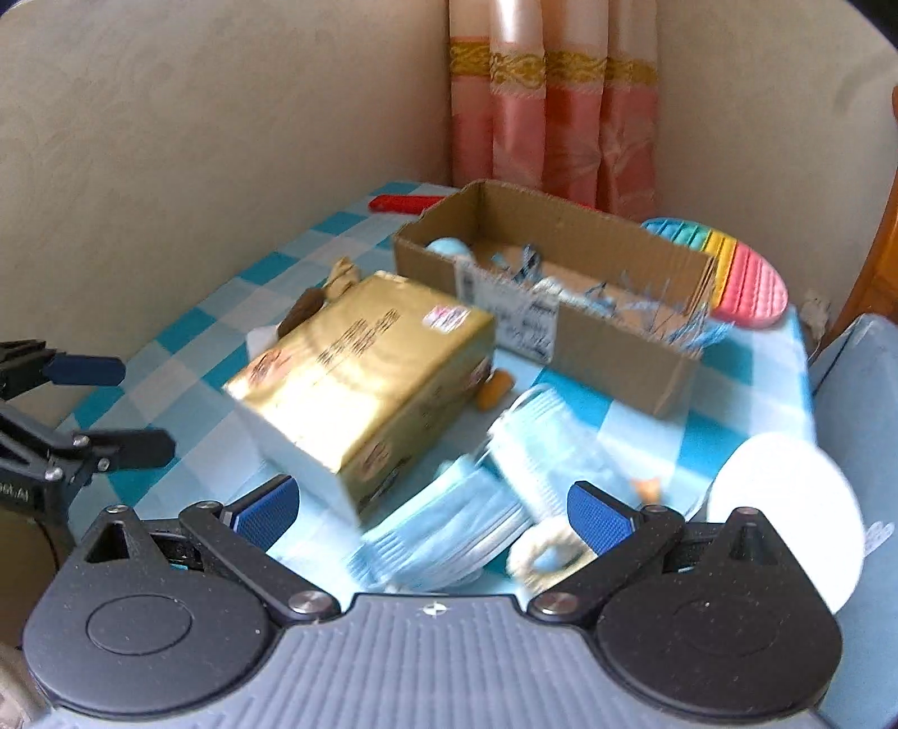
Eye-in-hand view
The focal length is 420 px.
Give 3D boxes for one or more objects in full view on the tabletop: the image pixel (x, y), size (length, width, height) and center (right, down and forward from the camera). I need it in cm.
cardboard box: [345, 403], [13.1, 9.2, 6.3], [-4.6, 1.7, 24.1] cm

